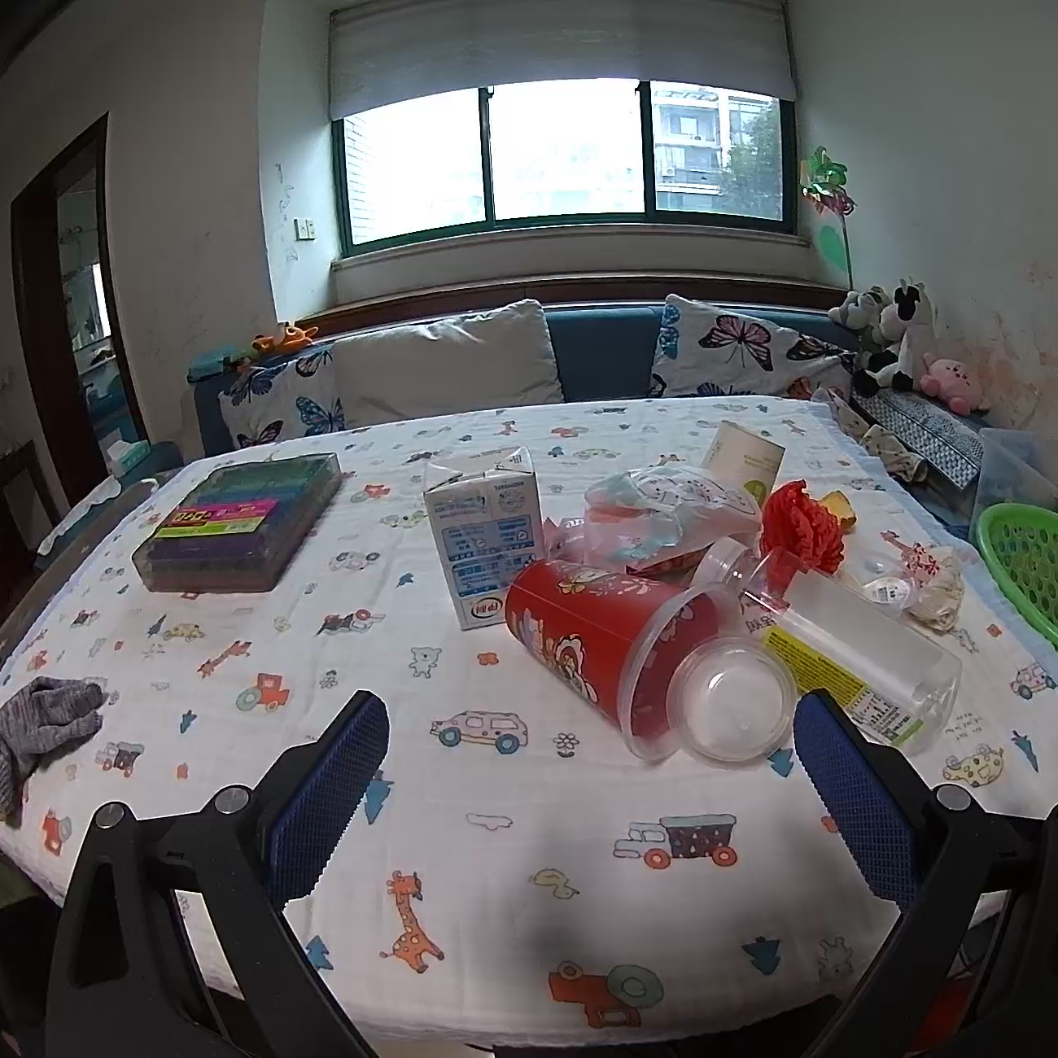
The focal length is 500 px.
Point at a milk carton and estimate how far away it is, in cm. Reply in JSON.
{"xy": [487, 538], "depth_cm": 28.7}
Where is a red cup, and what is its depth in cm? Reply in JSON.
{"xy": [588, 627], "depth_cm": 23.2}
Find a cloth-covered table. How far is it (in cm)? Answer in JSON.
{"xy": [507, 823], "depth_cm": 21.2}
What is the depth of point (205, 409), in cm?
125.0
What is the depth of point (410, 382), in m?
1.186
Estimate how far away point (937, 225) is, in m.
0.964
